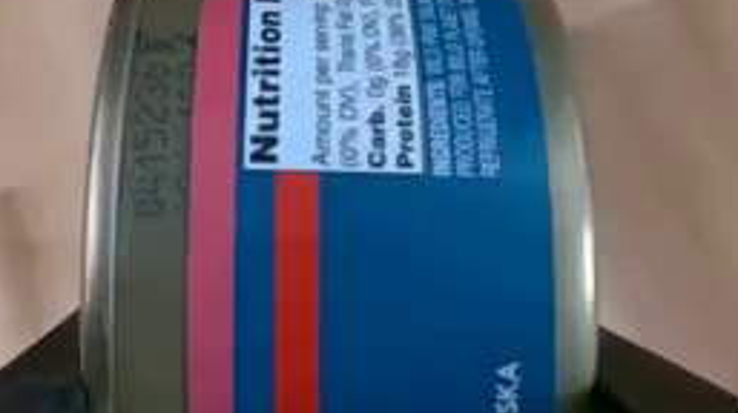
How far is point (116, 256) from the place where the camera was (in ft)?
0.26

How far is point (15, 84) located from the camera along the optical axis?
30.1 centimetres

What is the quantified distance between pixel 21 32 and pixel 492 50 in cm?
24.9

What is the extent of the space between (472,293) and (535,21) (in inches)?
1.21

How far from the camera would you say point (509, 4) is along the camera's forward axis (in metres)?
0.10

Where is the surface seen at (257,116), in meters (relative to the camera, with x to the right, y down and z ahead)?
(-0.010, -0.008, 0.083)

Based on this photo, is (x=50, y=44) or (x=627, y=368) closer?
(x=627, y=368)

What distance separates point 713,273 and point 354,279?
8.56 inches

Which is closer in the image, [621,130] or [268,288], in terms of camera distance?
[268,288]

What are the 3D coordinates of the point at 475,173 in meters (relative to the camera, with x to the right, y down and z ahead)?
(0.009, -0.003, 0.085)

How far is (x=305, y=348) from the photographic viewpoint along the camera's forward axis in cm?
8.0

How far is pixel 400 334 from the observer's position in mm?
81

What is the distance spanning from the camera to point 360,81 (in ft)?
0.28

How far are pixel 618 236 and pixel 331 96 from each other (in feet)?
0.68

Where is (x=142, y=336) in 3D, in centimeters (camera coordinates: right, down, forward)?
(-2.0, 1.1, 7.9)

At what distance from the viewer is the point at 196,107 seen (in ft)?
0.27

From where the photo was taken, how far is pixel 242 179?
0.08m

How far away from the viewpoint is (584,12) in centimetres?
28.0

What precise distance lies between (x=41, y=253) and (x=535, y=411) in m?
0.25
